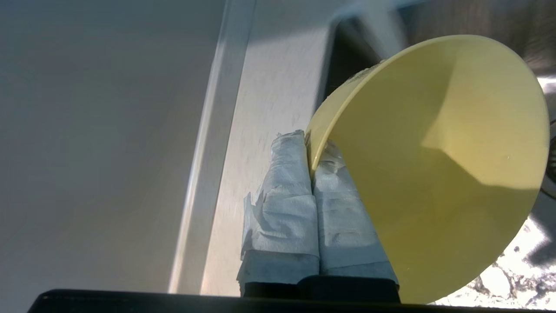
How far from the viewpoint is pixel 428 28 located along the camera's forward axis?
14.11 inches
